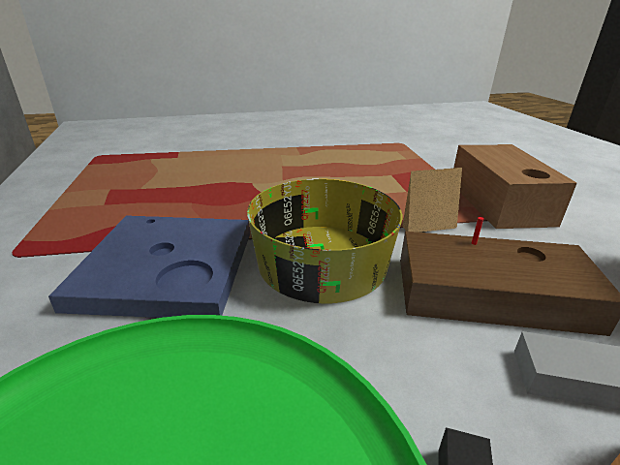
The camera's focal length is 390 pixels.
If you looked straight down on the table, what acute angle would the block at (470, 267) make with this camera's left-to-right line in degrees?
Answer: 8 deg
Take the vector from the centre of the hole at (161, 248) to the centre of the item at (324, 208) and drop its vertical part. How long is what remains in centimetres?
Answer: 14.6 cm
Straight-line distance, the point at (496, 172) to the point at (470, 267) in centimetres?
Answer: 16.7 cm
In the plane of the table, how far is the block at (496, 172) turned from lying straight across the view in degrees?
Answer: 85 deg
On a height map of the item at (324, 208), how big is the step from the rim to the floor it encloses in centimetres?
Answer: 5.2 cm
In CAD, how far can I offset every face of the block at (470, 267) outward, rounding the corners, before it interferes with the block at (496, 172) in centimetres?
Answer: 7.6 cm
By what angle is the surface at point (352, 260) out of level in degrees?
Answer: 84 deg
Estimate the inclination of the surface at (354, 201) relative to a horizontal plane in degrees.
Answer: 83 deg
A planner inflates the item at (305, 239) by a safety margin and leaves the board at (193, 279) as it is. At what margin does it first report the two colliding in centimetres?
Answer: 1.4 cm
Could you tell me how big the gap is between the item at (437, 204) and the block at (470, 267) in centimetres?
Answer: 5.0 cm
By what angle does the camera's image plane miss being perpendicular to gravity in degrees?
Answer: 59 deg
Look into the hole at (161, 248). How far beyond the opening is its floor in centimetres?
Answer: 0.7 cm
